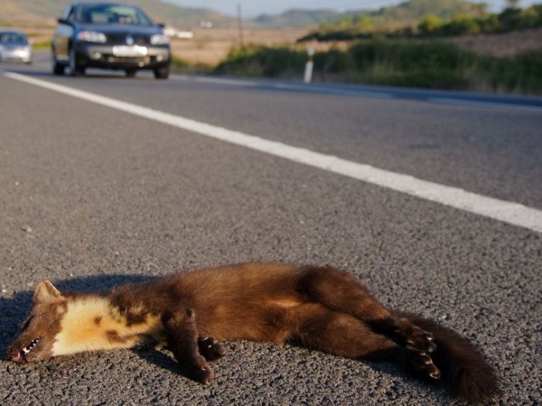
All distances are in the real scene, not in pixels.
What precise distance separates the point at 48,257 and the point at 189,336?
115cm

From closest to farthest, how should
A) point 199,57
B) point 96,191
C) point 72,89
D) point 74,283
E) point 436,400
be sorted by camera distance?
point 436,400
point 74,283
point 96,191
point 72,89
point 199,57

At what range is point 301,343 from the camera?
226cm

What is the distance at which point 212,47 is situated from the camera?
208 ft

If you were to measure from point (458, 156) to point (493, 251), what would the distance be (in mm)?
2607

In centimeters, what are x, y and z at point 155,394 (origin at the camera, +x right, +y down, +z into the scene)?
(-31, 52, 189)

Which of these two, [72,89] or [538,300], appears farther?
[72,89]

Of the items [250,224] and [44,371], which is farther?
[250,224]

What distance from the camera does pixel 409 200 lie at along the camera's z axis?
4095 millimetres

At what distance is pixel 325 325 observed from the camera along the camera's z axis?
2.24 metres

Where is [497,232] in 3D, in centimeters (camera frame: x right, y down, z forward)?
(111, 14, 350)

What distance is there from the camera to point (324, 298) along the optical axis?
93.3 inches

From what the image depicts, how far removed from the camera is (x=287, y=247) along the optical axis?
3.18 meters

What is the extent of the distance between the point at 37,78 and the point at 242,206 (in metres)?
12.5

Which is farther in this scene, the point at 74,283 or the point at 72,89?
the point at 72,89

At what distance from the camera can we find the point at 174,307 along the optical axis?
2249 millimetres

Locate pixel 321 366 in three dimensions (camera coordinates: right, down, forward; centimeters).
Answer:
(15, 49, 210)

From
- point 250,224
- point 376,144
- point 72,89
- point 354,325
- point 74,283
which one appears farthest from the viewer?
point 72,89

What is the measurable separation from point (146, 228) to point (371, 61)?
2563cm

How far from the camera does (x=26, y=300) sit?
8.21 feet

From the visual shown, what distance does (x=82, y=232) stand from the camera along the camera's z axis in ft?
10.9

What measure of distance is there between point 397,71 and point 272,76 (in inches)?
165

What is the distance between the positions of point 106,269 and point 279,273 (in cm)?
78
